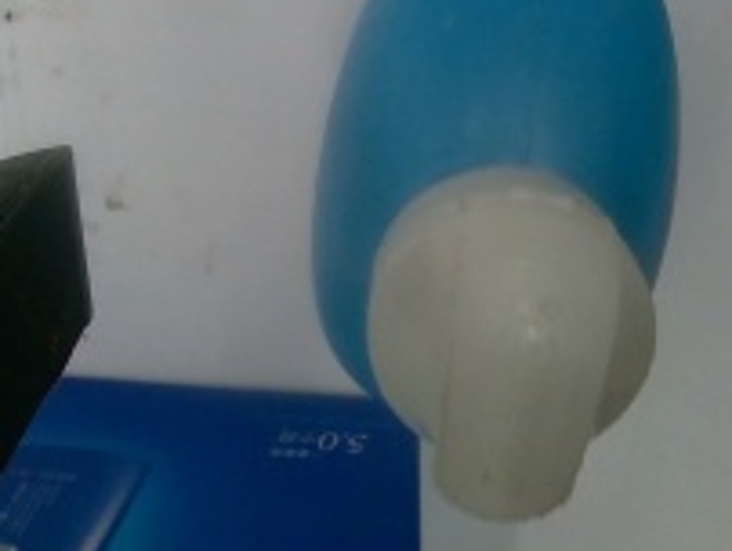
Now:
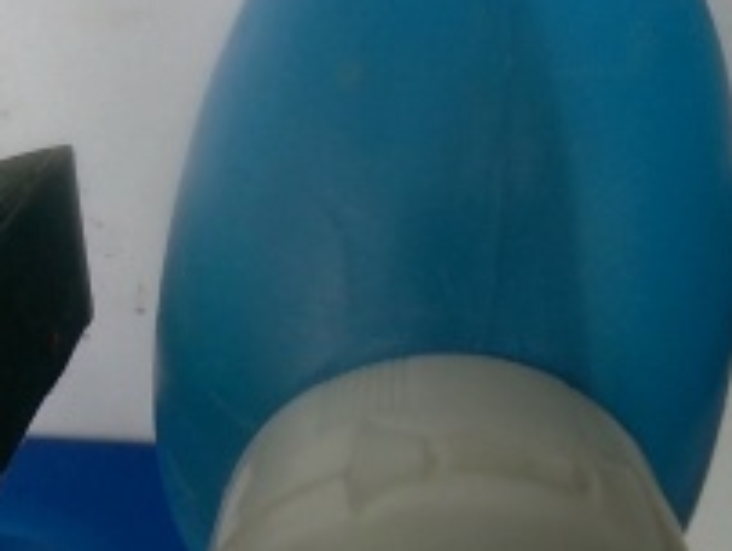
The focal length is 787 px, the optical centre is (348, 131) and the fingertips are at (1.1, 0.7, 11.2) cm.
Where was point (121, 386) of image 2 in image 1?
[197, 336]
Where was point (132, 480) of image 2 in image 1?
[209, 415]
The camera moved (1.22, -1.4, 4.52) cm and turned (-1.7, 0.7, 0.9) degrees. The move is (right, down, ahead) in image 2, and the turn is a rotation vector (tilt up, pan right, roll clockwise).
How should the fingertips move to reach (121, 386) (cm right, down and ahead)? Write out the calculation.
In image 1: (197, 336)
Lens distortion: small
With the camera's turn undone = (197, 336) rotated by (1.7, -0.7, -0.9) degrees = (191, 314)
Parallax in y = 314 - 386 = -72 px
Pixels from centre = 314 - 131 = 183 px
Depth = (focal length * move down - pixels from centre * move ahead) / parallax = (787 * (-1.4) - 183 * 4.52) / (-72) = (-1101.8 - 827.16) / (-72) = -1928.96 / (-72) = 26.8 cm
Right of the camera = (x - centre x) * depth / focal length = (121 - 348) * 26.8 / 787 = -7.7 cm
Down from the camera = (y - centre y) * depth / focal length = (386 - 131) * 26.8 / 787 = 8.7 cm
Offset = (right, down, depth) - fingertips = (-7.7, 8.7, 26.8) - (1.1, 0.7, 11.2) = (-8.8, 8.0, 15.6) cm
If I closed now, would that point be between the fingertips? no
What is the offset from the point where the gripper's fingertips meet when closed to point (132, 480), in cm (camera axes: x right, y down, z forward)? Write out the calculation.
In image 1: (209, 415)
Lens distortion: small
With the camera's turn undone = (209, 415) rotated by (1.7, -0.7, -0.9) degrees = (205, 392)
Parallax in y = 392 - 480 = -88 px
Pixels from centre = 392 - 131 = 261 px
Depth = (focal length * move down - pixels from centre * move ahead) / parallax = (787 * (-1.4) - 261 * 4.52) / (-88) = (-1101.8 - 1179.72) / (-88) = -2281.52 / (-88) = 25.9 cm
Right of the camera = (x - centre x) * depth / focal length = (132 - 348) * 25.9 / 787 = -7.1 cm
Down from the camera = (y - centre y) * depth / focal length = (480 - 131) * 25.9 / 787 = 11.5 cm
Offset = (right, down, depth) - fingertips = (-7.1, 11.5, 25.9) - (1.1, 0.7, 11.2) = (-8.2, 10.8, 14.7) cm
If I closed now, would that point be between the fingertips? no
